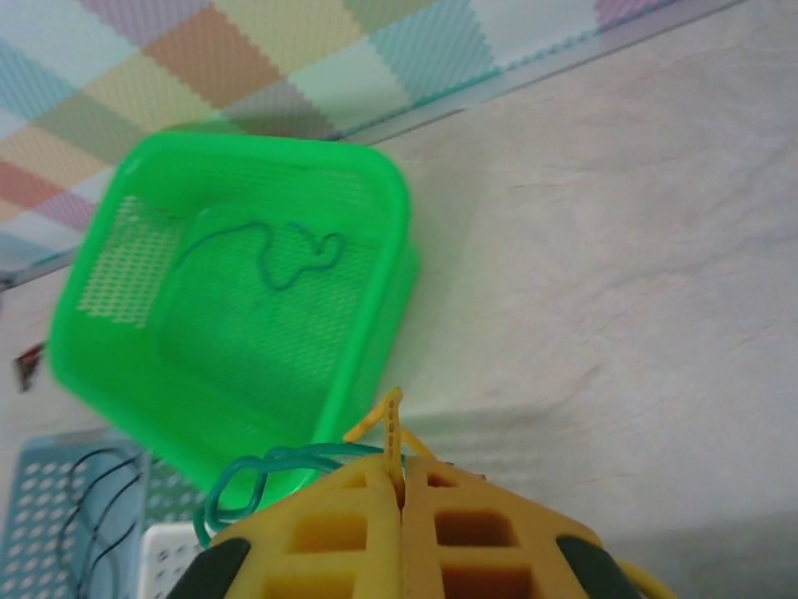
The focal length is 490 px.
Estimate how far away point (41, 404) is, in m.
0.641
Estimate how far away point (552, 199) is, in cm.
37.6
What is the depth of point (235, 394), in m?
0.474
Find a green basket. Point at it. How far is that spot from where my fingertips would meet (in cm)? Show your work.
Where the fingertips would meet: pixel (401, 486), depth ≈ 9.3 cm
Green basket: pixel (231, 306), depth ≈ 51.0 cm
Ahead = object depth - fingertip depth = 51.0 - 9.3 = 41.7 cm
Right of the fingertips ≈ -17.0 cm
Down from the fingertips ≈ -3.0 cm
Distance = √(ahead² + right² + down²) = √(41.7² + (-17.0)² + (-3.0)²) = 45.1 cm
